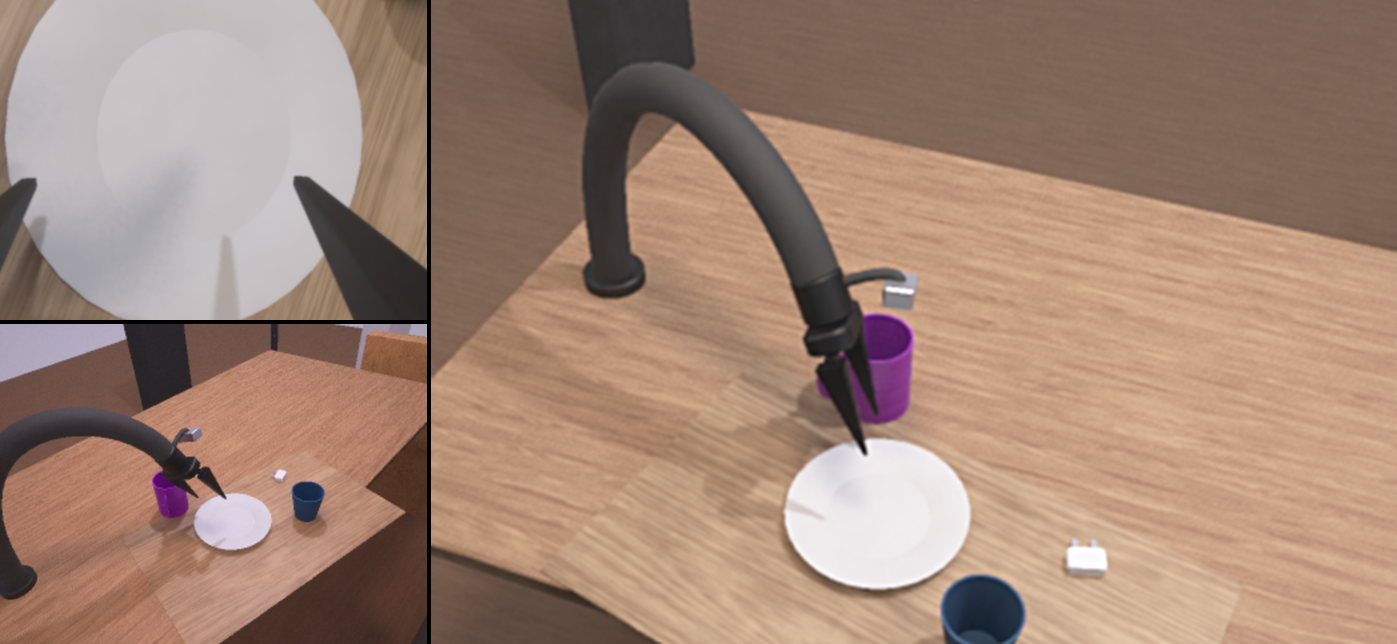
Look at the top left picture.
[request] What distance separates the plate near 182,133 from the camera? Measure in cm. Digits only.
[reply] 26.0
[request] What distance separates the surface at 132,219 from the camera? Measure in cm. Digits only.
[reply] 25.0
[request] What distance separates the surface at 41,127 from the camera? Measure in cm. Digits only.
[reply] 21.7
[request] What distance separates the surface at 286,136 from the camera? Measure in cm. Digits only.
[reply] 29.2
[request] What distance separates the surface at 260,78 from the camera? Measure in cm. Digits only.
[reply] 28.1
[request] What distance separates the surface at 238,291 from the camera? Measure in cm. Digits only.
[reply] 27.2
